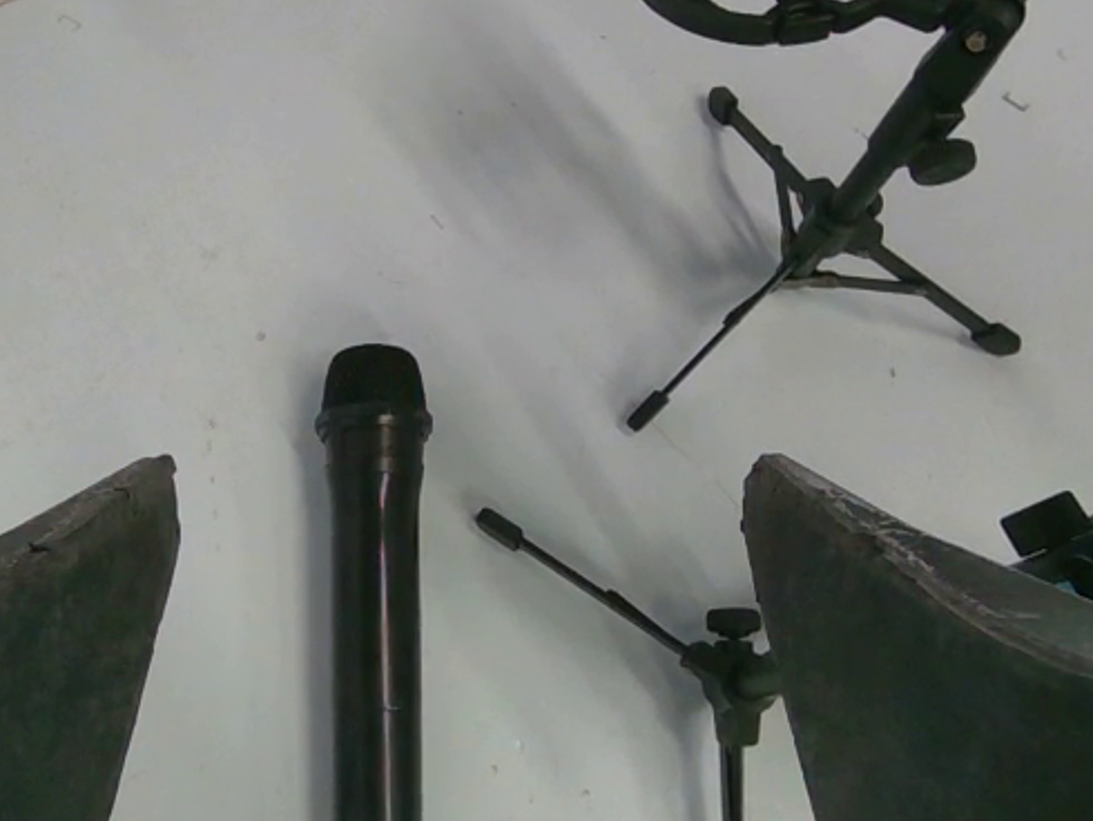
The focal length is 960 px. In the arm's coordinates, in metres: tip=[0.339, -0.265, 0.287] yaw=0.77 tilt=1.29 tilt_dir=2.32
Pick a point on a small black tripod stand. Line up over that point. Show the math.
Small black tripod stand: at (737, 674)
Where the gripper would land: (434, 673)
Offset right in the picture ~ 0.116 m
Offset up in the picture ~ -0.004 m
Picture right, in the arm's axes = (cos(yaw), sin(yaw)) = (cos(0.77), sin(0.77)) = (0.718, 0.696)
Picture up, in the arm's axes = (-sin(yaw), cos(yaw)) = (-0.696, 0.718)
Move = offset right * picture right + offset up * picture up = 0.116 * (0.718, 0.696) + (-0.004) * (-0.696, 0.718) = (0.086, 0.078) m
Target = tip + move = (0.339, -0.265) + (0.086, 0.078) = (0.425, -0.187) m
Length of the move = sqrt(0.086**2 + 0.078**2) = 0.116 m
Lined up to begin with (within 0.02 m)? 0.116 >= 0.02, so no
